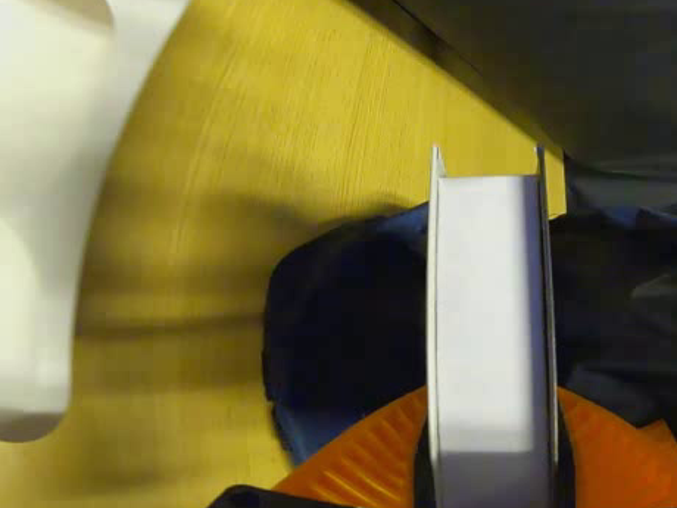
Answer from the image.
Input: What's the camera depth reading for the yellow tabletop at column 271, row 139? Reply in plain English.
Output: The yellow tabletop at column 271, row 139 sits 0.339 metres from the camera.
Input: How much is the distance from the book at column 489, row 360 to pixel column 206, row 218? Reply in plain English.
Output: A straight line from the book at column 489, row 360 to pixel column 206, row 218 would be 0.229 metres long.
